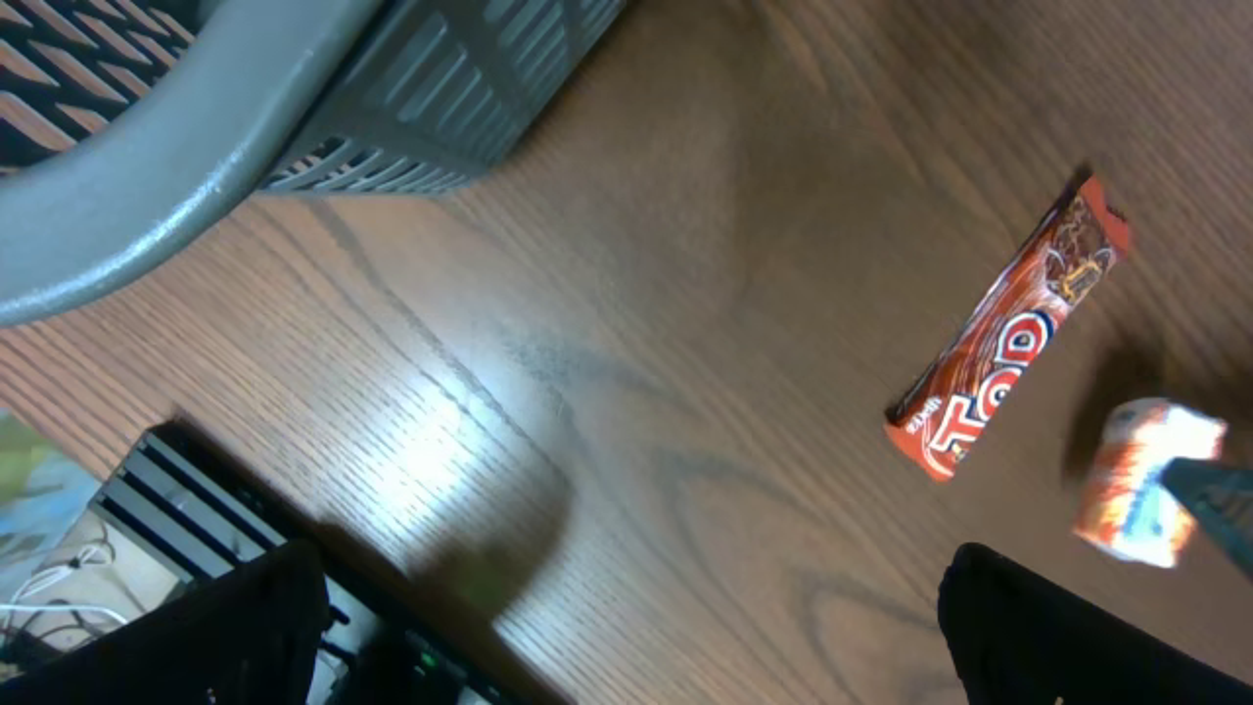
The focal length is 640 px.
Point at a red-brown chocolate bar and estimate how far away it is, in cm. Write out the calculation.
Position in the image: (1077, 245)
Opposite edges: (911, 454), (1107, 208)
Size in the image = √((1107 - 911)² + (454 - 208)²) = 315 px
Actual size ≈ 17.6 cm
Depth = focal length × actual size / size in the image = 640 × 17.6 / 315 = 35.8 cm
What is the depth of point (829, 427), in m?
0.376
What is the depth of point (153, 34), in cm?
25.7
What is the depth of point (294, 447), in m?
0.381
